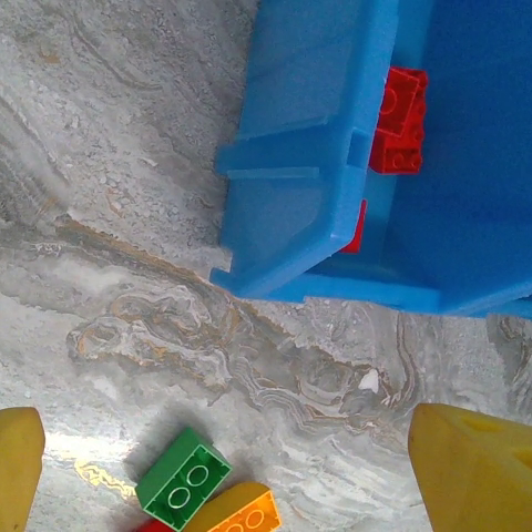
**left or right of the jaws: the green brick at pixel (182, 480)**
left

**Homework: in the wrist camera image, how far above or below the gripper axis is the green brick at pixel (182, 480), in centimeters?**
down: 15.2 centimetres

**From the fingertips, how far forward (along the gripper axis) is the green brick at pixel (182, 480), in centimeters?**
approximately 10.7 centimetres

